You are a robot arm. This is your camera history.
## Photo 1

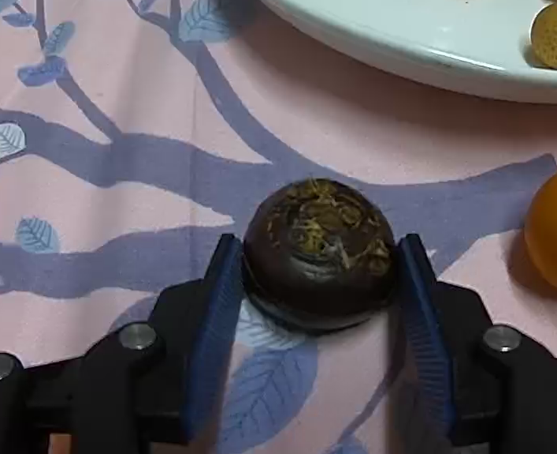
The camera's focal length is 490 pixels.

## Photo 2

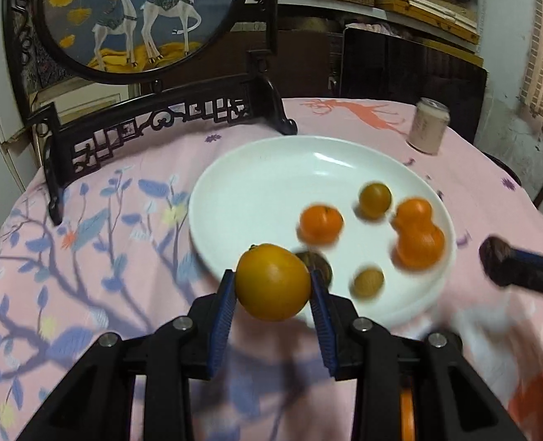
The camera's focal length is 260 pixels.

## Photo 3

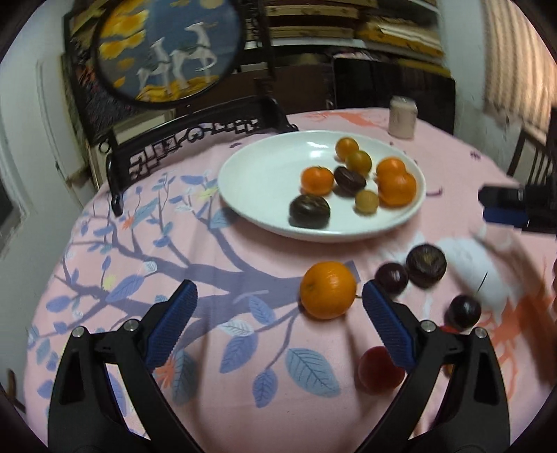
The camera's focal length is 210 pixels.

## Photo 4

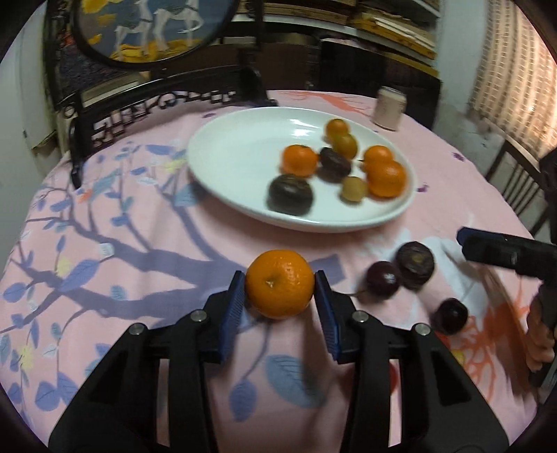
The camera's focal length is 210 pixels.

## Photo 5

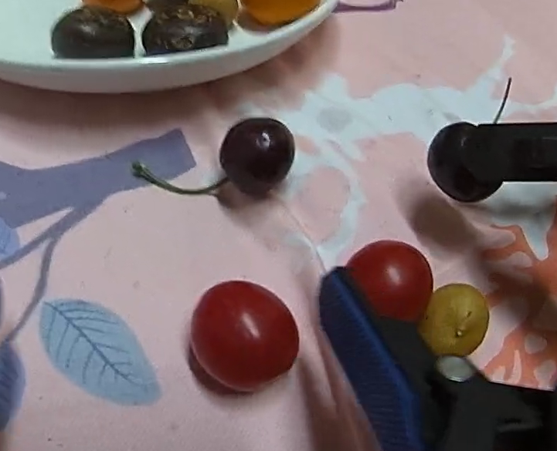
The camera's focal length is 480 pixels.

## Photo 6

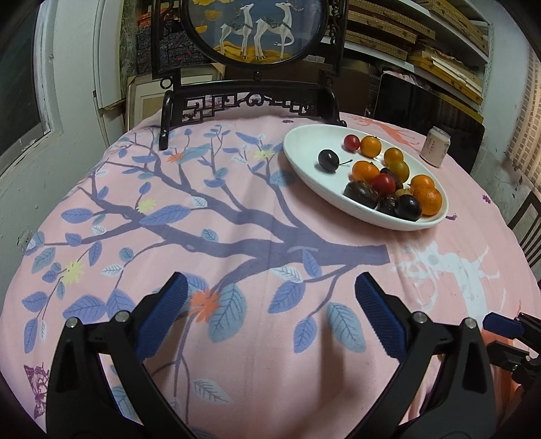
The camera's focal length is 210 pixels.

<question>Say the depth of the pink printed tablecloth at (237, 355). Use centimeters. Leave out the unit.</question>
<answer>11.3</answer>
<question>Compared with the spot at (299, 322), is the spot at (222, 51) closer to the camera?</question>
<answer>No</answer>
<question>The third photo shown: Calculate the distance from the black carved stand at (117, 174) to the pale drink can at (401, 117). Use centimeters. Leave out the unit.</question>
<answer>57.7</answer>
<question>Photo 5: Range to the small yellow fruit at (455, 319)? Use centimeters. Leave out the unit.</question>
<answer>14.1</answer>
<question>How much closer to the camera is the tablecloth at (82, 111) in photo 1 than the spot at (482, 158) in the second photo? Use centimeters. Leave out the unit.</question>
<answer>21.5</answer>
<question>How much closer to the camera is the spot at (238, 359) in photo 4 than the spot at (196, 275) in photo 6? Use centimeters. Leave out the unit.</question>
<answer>4.7</answer>
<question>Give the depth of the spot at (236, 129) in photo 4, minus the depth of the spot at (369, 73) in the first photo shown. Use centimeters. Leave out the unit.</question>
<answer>10.1</answer>
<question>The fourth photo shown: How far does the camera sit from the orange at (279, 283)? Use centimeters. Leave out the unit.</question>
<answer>10.7</answer>
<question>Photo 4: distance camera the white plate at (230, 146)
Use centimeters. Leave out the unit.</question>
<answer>25.1</answer>
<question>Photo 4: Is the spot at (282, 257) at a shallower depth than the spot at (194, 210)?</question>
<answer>Yes</answer>
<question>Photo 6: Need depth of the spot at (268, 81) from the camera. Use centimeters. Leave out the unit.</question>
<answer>36.8</answer>
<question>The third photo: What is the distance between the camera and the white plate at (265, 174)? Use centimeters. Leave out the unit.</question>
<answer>29.7</answer>
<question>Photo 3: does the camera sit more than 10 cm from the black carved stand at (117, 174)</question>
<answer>Yes</answer>
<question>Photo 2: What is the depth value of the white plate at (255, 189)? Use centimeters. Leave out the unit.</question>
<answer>27.9</answer>
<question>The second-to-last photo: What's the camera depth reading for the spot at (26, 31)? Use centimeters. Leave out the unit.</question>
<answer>22.0</answer>
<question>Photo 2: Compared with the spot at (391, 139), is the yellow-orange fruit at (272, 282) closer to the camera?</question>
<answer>Yes</answer>
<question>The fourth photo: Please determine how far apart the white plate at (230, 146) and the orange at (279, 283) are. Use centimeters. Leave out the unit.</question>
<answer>19.9</answer>
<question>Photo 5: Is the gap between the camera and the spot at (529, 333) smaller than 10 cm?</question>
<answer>No</answer>
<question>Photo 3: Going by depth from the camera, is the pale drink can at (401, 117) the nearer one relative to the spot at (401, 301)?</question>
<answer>No</answer>
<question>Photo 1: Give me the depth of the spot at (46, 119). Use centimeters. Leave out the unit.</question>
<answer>17.1</answer>
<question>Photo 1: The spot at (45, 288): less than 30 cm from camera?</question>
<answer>Yes</answer>
